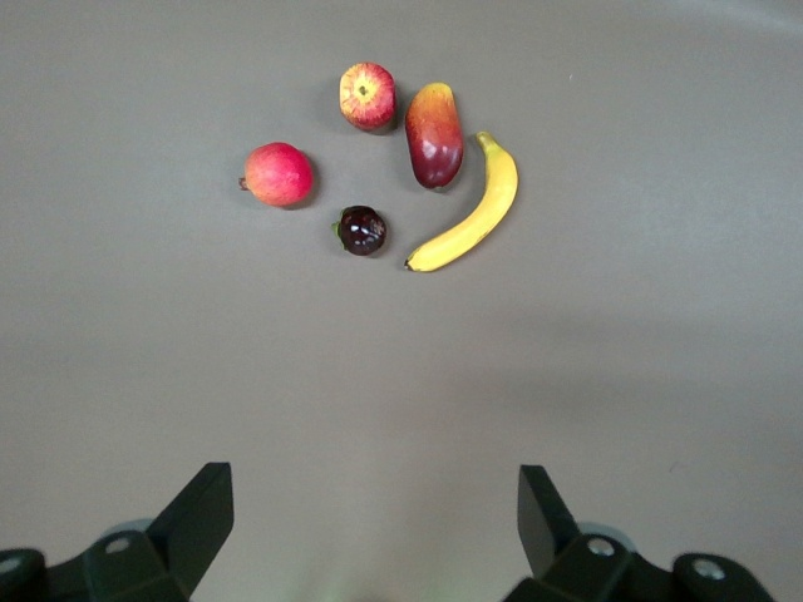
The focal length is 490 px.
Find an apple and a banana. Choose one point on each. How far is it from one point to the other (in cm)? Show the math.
Apple: pixel (366, 84), depth: about 54.7 cm
Banana: pixel (461, 237), depth: about 58.8 cm
Difference in the image plane: about 20.1 cm
Depth difference = 58.8 - 54.7 = 4.1 cm
Straight-line distance = sqrt(difference in the image plane^2 + depth difference^2) = sqrt(20.1^2 + 4.1^2) = 20.5 cm
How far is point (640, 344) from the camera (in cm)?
63.4
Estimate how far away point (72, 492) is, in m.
0.699
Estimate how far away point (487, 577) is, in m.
0.688
